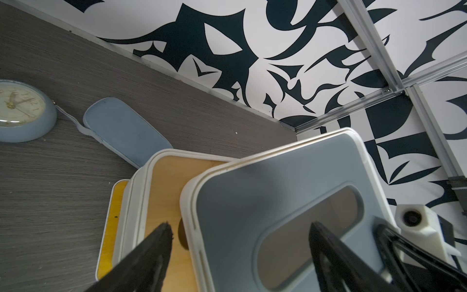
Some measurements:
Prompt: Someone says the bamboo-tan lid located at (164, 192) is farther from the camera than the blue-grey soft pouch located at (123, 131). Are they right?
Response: no

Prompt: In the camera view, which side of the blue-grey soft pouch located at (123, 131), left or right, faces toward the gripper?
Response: right

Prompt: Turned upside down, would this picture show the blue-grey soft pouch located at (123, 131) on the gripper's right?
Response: yes

